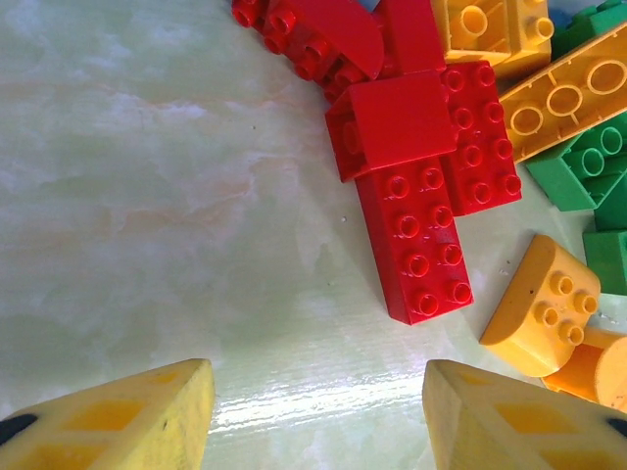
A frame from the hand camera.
Operator: Okay, and how long is the red lego at pixel (393, 121)?
(a) 3.6 inches
(b) 1.9 inches
Robot: b
Operator: Grasp planning: width of the red lego at pixel (393, 121)?
(a) 0.4 inches
(b) 0.7 inches
(c) 1.2 inches
Robot: c
Operator: Please compute the straight-line distance between the small red studded plastic brick at pixel (418, 258) and the red lego at pixel (393, 121).
(a) 2.1 inches
(b) 0.8 inches
(c) 0.5 inches
(d) 1.3 inches
Robot: a
Operator: Please tell me the depth of the red lego at pixel (393, 121) as seen from the camera.
(a) 18.3 inches
(b) 5.6 inches
(c) 10.1 inches
Robot: b
